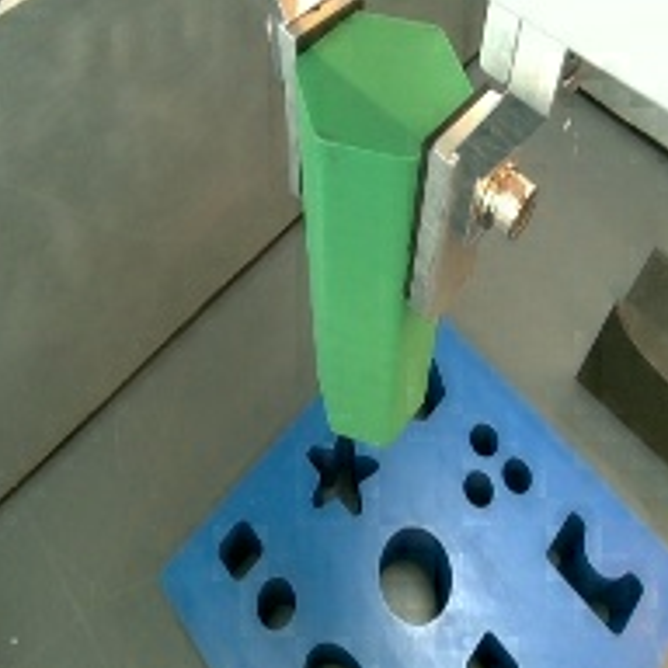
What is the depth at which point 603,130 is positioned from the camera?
0.56m

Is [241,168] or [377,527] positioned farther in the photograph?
[241,168]

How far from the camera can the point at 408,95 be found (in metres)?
0.12

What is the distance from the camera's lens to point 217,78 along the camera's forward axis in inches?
17.72

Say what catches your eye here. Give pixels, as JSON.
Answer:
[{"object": "blue block", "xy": [433, 600]}]

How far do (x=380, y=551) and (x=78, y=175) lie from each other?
29.5cm

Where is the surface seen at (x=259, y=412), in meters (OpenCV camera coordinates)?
(-0.058, 0.046, 0.425)

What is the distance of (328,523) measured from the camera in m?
0.34

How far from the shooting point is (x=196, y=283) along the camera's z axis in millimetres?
455

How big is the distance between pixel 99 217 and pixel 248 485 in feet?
0.64

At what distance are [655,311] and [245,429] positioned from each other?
345 millimetres

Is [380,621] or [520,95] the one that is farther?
[380,621]

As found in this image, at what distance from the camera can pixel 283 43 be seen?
131 millimetres

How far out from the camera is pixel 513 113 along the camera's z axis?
102mm

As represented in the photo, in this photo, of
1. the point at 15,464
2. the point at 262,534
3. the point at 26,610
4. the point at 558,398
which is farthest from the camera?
the point at 558,398

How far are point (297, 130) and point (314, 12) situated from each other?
2.1 centimetres

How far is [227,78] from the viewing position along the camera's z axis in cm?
45.4

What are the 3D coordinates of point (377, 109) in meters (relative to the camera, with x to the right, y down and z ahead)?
(0.010, -0.037, 0.119)
